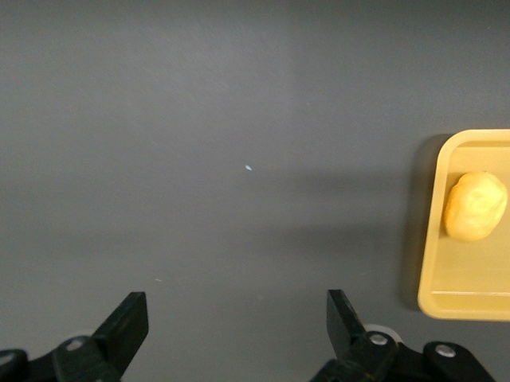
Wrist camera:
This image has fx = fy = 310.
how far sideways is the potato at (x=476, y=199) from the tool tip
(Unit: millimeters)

274 mm right

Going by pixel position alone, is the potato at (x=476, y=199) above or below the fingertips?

above

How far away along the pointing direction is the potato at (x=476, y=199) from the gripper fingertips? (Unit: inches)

8.2 in

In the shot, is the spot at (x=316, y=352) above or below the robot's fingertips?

below

